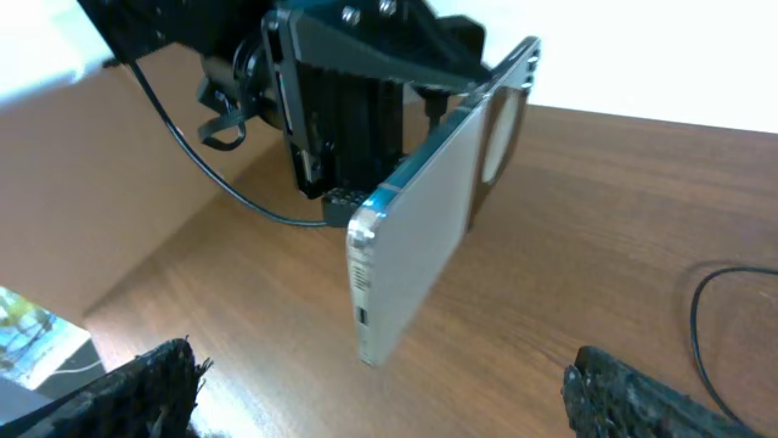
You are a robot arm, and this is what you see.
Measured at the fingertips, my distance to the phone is 4.4 cm.
